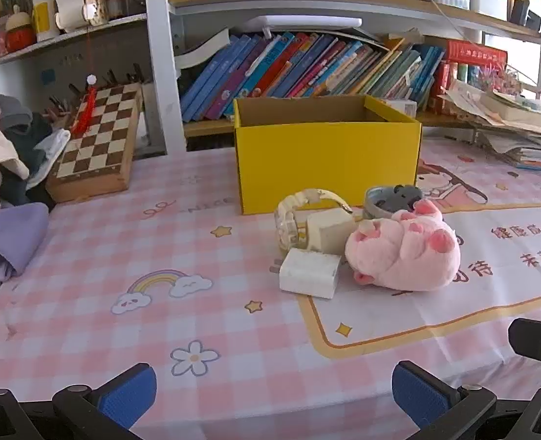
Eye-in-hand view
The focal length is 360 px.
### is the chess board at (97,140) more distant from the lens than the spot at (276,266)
yes

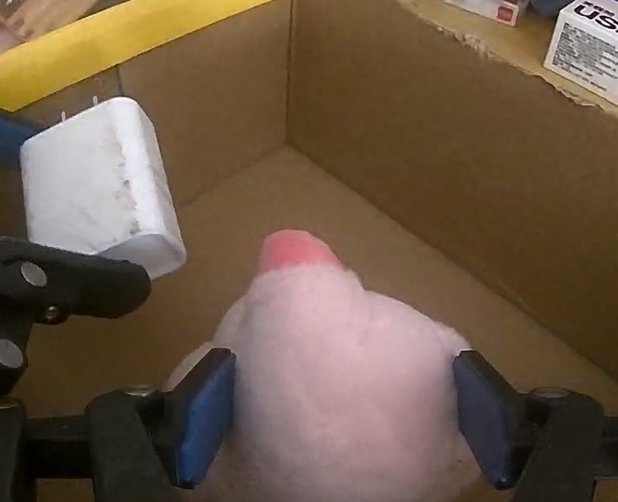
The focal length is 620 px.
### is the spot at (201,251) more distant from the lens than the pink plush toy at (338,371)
yes

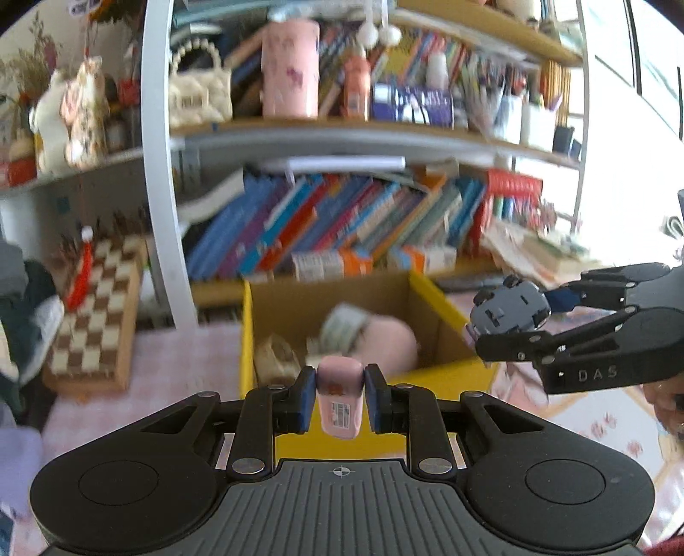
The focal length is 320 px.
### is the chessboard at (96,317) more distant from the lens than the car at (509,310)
yes

